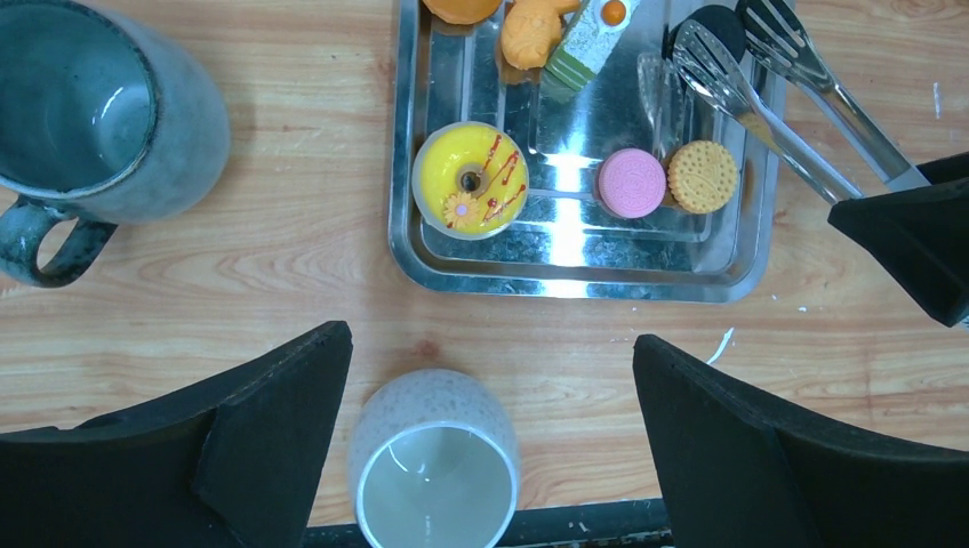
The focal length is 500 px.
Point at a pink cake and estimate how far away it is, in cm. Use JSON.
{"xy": [631, 174], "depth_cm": 32.1}
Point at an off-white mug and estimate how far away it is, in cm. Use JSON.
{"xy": [435, 461], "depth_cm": 31.9}
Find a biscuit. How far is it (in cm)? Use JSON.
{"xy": [701, 164], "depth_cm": 32.5}
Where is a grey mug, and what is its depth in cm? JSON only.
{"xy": [115, 139], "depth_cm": 27.2}
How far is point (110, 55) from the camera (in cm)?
24.9
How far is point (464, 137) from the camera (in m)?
0.280
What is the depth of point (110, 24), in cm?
19.9
